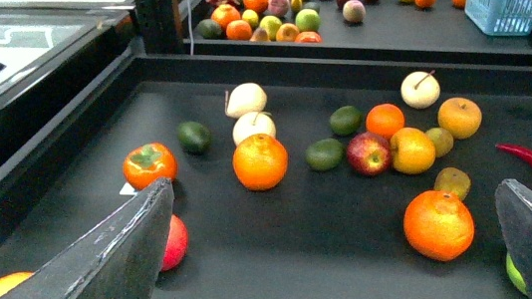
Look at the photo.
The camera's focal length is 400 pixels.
The span of the orange seen at (x=436, y=219) from edge to edge is 10 cm.
Seen from the camera, the orange seen at (x=436, y=219) lies at a depth of 55 cm.
